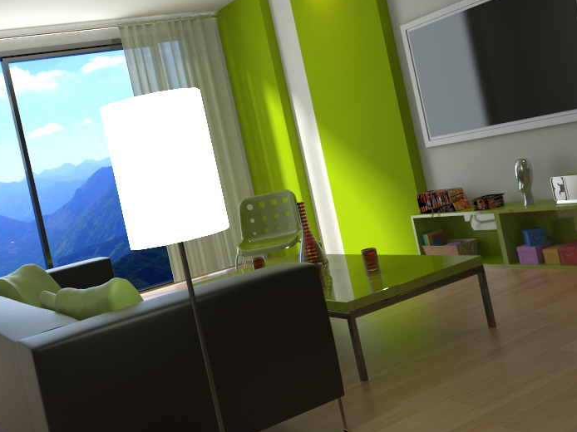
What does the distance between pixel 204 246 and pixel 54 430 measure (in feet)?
17.2

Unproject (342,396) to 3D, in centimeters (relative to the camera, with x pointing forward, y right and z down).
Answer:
(265, 19, 63)

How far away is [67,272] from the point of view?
174 inches

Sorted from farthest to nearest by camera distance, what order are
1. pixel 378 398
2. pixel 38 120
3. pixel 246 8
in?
1. pixel 38 120
2. pixel 246 8
3. pixel 378 398

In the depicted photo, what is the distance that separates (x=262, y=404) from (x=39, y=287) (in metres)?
2.16

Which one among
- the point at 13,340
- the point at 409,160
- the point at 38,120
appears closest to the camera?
the point at 13,340

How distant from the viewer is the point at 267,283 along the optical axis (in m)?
2.48

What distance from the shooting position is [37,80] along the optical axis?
12539mm

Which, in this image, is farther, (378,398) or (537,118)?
(537,118)

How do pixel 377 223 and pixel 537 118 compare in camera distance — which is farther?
pixel 377 223

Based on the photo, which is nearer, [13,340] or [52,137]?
[13,340]

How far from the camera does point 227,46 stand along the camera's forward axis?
7569mm

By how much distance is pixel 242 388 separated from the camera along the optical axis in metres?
2.41

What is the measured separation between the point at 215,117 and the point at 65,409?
18.3 feet

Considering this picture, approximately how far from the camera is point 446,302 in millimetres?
4272

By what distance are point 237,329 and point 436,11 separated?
3.52 m

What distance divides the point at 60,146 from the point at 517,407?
11.3 m

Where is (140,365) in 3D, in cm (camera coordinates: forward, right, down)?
(223, -45, 45)

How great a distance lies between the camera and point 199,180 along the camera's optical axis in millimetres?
1944

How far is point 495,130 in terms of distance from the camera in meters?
5.00

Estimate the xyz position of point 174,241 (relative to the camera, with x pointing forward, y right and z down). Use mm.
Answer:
(1918, -299, 66)

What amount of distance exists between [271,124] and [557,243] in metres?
3.21

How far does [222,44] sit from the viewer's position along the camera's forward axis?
25.1 feet
